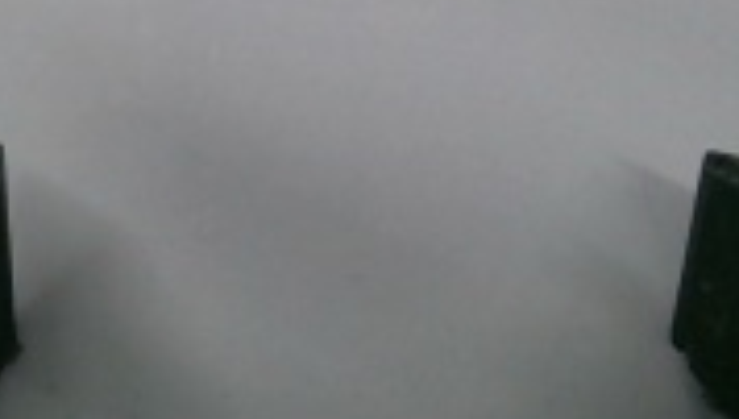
What's the z-distance of the point at (97, 396) from the camera?
A: 5 inches
B: 4 inches
-> B
What's the distance from my viewpoint to the point at (22, 60)?
A: 21 inches
B: 5 inches
C: 2 inches
D: 10 inches
-> B
What is the Euclidean distance between the point at (338, 122) and the point at (10, 412)?
A: 2 inches
B: 3 inches
-> A
Depth of the point at (716, 168) from the viewer?
A: 2 inches
B: 4 inches
-> B
Length of the straight line joining the point at (97, 396) and the point at (716, 168)?
A: 6 inches
B: 3 inches
C: 4 inches
-> B
Along the viewing direction, how far away is the point at (438, 367)?
A: 4 inches
B: 6 inches
-> A
